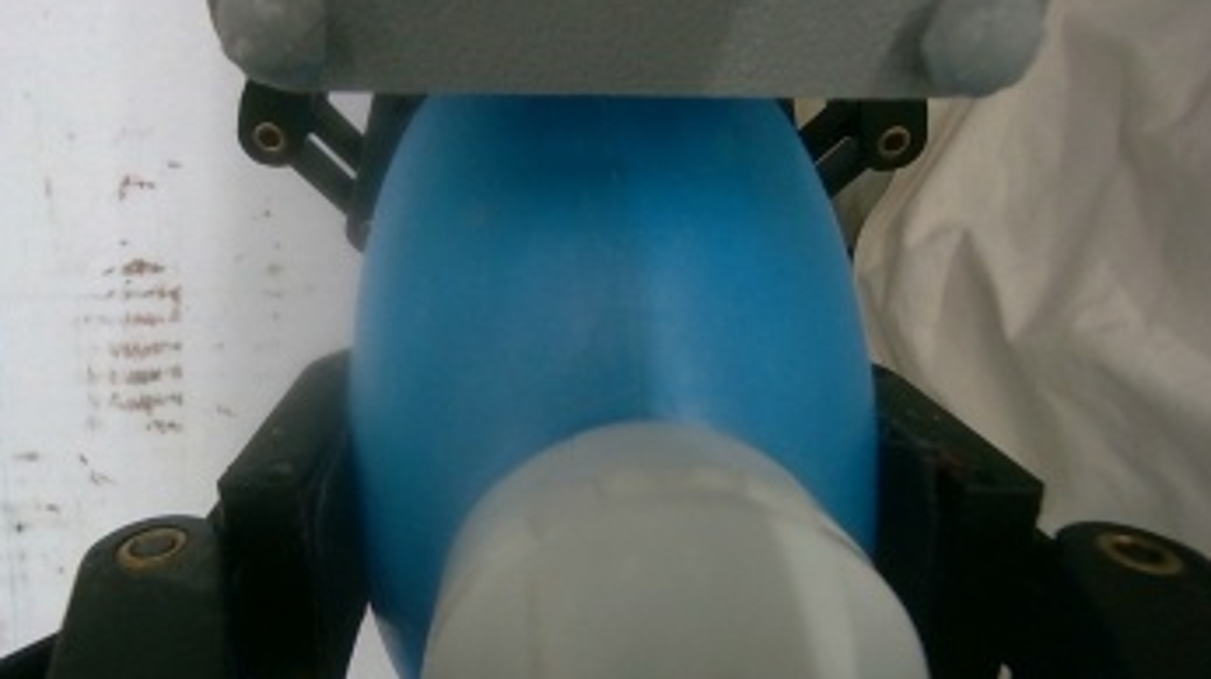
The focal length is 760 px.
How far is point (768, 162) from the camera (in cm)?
8.1
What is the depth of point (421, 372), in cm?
7.7
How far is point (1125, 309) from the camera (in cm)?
33.5
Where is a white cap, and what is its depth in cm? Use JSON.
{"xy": [673, 635], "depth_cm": 5.0}
